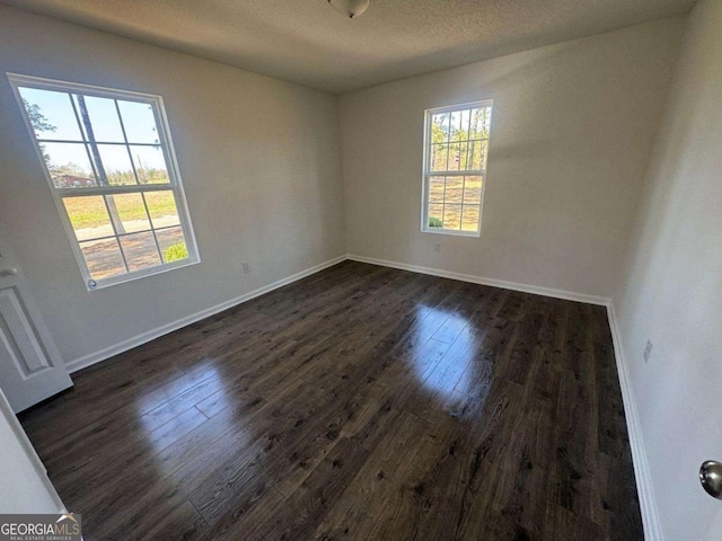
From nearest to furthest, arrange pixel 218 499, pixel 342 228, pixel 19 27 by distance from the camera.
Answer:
pixel 218 499 → pixel 19 27 → pixel 342 228

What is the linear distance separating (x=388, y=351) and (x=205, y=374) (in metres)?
1.45

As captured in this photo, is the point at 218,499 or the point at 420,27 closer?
the point at 218,499

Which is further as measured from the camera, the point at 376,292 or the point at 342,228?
the point at 342,228

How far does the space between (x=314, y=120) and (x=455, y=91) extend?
1.88m

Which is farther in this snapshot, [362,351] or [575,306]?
[575,306]

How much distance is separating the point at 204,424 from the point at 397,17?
3.10 metres

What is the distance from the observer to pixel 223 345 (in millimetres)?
2594

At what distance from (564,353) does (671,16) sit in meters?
2.78

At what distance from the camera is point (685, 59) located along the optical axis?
2.06m

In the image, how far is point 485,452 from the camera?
152cm

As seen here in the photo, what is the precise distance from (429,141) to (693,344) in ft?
10.8

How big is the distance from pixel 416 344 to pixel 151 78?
10.6ft

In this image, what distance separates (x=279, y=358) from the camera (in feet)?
7.80

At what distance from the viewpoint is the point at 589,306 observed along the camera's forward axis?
3023 millimetres

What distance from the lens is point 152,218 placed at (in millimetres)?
2666

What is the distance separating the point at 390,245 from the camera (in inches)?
175

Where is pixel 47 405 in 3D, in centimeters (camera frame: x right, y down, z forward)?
(-216, 93, 197)

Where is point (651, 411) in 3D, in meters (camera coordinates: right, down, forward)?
(1.46, 0.71, 1.44)

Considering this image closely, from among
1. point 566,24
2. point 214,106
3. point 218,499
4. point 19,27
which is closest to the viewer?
point 218,499

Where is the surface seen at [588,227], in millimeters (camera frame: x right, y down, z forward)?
(2331, -445, 2938)

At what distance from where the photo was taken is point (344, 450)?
156 centimetres

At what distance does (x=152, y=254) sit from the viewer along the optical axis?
2.70m
